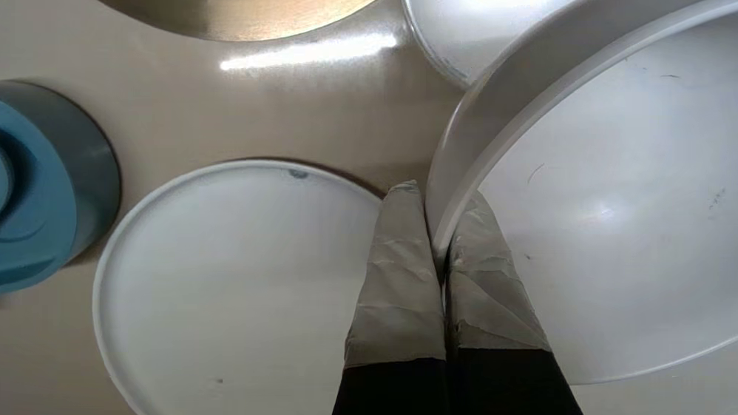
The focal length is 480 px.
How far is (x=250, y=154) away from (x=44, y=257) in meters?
0.137

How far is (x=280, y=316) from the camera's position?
33.5 centimetres

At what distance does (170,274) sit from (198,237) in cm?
3.5

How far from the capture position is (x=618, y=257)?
18.0 cm

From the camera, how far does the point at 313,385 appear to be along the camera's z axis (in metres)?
0.347

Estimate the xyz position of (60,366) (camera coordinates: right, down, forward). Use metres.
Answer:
(-0.230, 0.119, 0.363)

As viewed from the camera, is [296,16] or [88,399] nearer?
[296,16]

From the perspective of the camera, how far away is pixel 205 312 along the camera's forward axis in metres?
0.338

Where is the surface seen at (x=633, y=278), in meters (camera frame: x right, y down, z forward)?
(0.101, 0.027, 0.179)

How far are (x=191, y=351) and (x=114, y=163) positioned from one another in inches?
5.51

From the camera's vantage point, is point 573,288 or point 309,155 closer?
point 573,288

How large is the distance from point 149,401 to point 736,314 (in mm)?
365

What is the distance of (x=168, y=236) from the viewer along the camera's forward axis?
1.060 ft

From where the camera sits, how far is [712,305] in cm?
16.9

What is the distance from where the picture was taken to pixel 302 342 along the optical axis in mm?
339

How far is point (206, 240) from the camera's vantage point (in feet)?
1.059

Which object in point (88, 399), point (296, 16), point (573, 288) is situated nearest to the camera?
point (573, 288)

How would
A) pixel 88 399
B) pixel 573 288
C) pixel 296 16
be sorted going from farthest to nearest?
pixel 88 399 → pixel 296 16 → pixel 573 288

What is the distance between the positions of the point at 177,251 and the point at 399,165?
0.159 meters

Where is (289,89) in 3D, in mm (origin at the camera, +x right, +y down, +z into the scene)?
(-48, -70, 294)

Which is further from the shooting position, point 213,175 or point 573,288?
point 213,175

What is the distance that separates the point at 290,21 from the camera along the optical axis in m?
0.279

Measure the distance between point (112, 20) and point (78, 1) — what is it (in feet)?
0.068
